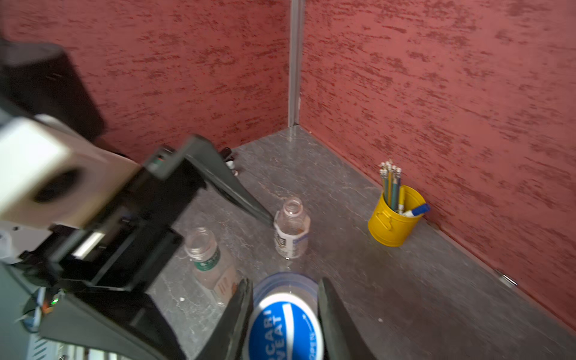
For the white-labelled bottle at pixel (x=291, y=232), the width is 6cm.
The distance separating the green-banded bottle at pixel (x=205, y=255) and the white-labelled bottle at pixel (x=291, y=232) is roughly 13cm.
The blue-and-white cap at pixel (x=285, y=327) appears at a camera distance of 8cm.
